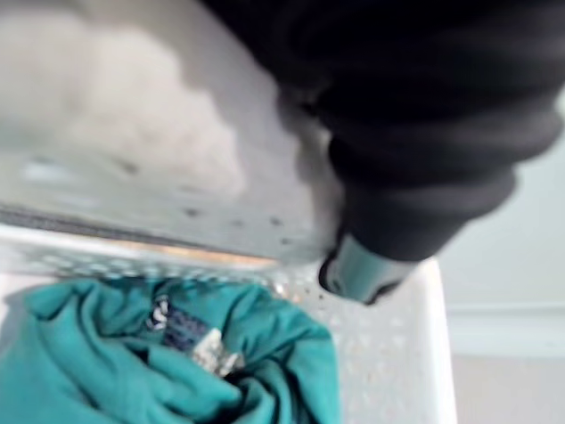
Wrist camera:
What distance separates the point at column 399, row 312 from the camera? Use centimetres.

13.5 centimeters

Quick sanity check: the point at column 79, row 227 more than 20 centimeters out from the camera?

Nope

how far is the point at column 374, row 394 from the point at column 61, row 242 in real life
Use centimetres.

14.4 centimeters

Could you work out the distance between the point at column 427, row 217 and the point at column 79, row 227? Use centimetres.

7.6 centimeters

If you measured from the camera, would the point at column 95, row 279 or the point at column 61, row 242 be closer?

The point at column 61, row 242

